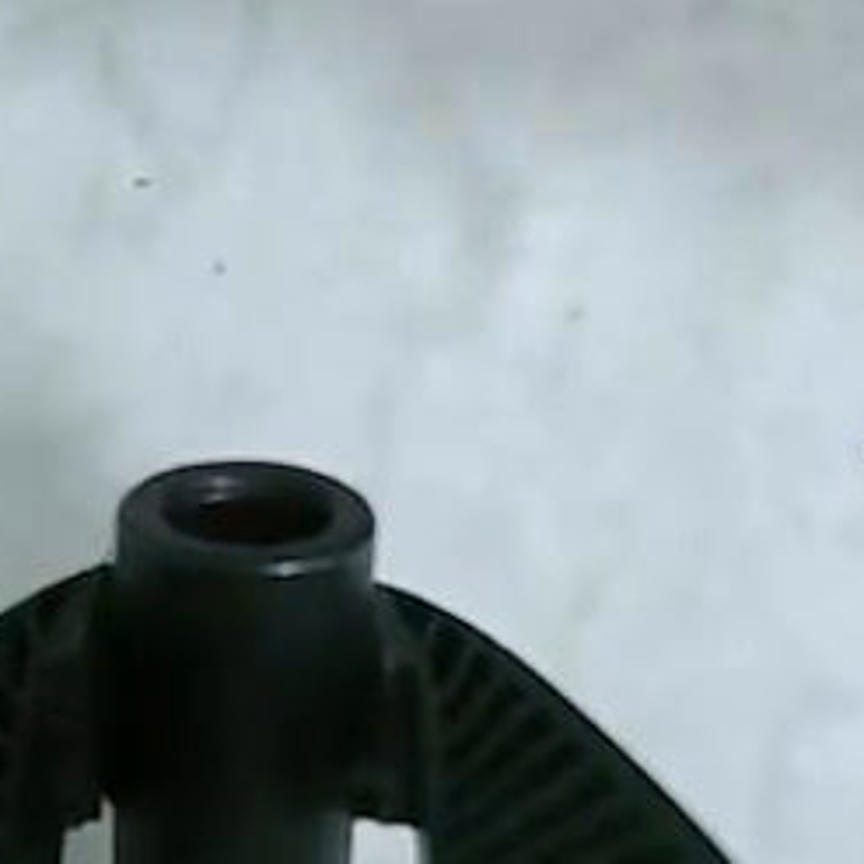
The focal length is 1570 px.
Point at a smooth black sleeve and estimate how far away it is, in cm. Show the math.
Location: (246, 813)
Edge pixels: (99, 725), (421, 725)
Size in pixels = 421 - 99 = 322 px
Physical size ≈ 2.5 cm
Distance = focal length * physical size / size in pixels = 1570 * 2.5 / 322 = 12.2 cm
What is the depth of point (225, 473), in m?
0.12
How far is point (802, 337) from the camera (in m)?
0.15
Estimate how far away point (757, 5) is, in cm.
16.0
